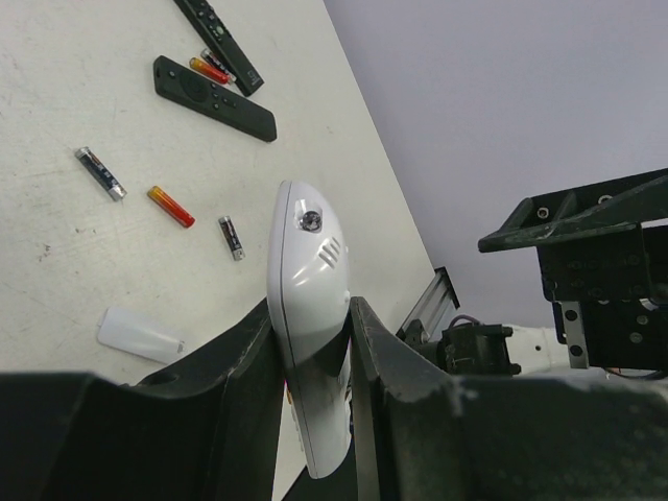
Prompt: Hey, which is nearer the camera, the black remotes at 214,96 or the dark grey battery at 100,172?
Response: Pretty sure it's the dark grey battery.

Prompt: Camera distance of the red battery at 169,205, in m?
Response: Maybe 0.338 m.

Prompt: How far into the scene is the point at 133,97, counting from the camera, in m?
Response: Roughly 0.347 m.

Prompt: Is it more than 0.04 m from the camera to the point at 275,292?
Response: Yep

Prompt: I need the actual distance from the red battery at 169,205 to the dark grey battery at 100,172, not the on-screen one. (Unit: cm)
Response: I get 5.7 cm.

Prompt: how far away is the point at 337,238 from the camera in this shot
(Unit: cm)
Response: Estimated at 10.9 cm.

